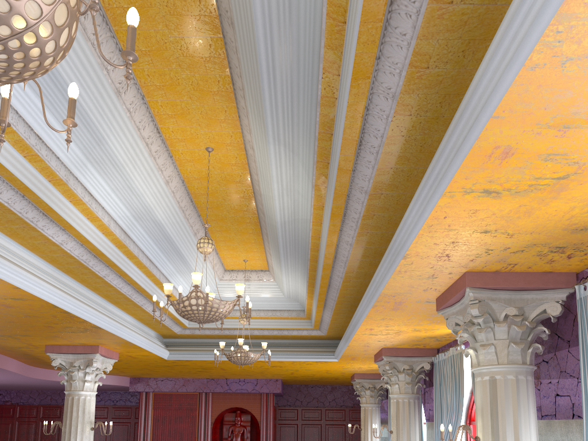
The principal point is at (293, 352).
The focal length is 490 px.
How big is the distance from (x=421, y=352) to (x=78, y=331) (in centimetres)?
613

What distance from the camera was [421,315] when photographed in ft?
21.7

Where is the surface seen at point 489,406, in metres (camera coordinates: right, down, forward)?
(1.95, 0.53, 4.90)

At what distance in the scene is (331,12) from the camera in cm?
281

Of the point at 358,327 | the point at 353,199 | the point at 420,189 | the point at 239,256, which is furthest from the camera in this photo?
the point at 239,256

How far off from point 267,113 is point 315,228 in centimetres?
180

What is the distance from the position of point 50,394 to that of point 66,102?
647 inches

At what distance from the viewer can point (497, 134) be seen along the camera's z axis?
8.20 ft

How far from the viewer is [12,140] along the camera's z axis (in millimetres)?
4100

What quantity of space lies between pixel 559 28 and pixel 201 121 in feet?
13.4

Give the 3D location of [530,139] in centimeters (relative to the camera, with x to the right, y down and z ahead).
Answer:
(122, -110, 254)

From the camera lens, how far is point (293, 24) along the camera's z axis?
130 inches

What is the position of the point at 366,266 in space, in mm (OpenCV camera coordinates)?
(938, -1110, 6348)

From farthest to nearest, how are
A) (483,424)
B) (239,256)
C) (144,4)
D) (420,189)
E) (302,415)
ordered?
(302,415) > (239,256) > (483,424) > (144,4) > (420,189)

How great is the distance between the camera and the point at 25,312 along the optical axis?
666 cm

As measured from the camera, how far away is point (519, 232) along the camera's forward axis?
3.75 metres

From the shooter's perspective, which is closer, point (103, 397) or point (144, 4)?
point (144, 4)

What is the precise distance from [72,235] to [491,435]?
16.6 ft

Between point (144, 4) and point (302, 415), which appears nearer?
point (144, 4)

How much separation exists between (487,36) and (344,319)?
7.04 m

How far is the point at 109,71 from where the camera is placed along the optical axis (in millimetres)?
4240

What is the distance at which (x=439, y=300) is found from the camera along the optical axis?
5.60 m
